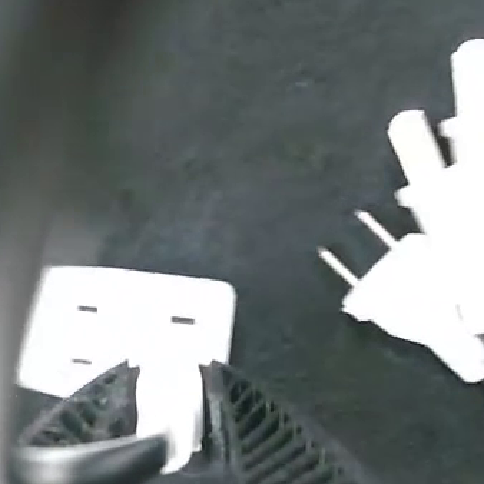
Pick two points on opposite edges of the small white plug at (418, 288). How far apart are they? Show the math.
Physical size ~ 2.2 cm
Edge pixels: (392, 334), (436, 259)
Size in the image = sqrt((436 - 392)**2 + (334 - 259)**2) = 87 px
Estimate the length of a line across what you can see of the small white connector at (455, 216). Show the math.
Physical size ~ 1.4 cm
Edge pixels: (425, 233), (478, 205)
Size in the image = sqrt((478 - 425)**2 + (233 - 205)**2) = 60 px
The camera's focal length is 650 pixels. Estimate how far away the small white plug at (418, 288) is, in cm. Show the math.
Distance from the camera = focal length * physical size / size in the image = 650 * 2.2 / 87 = 16.4 cm
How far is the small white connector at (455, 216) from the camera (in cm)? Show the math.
Distance from the camera = focal length * physical size / size in the image = 650 * 1.4 / 60 = 15.2 cm
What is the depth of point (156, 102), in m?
0.160
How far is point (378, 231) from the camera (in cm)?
16.2
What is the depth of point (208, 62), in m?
0.159
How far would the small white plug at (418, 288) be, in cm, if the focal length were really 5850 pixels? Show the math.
Distance from the camera = focal length * physical size / size in the image = 5850 * 2.2 / 87 = 147.9 cm
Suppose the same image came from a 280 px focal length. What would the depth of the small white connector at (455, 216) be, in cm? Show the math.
Distance from the camera = focal length * physical size / size in the image = 280 * 1.4 / 60 = 6.5 cm
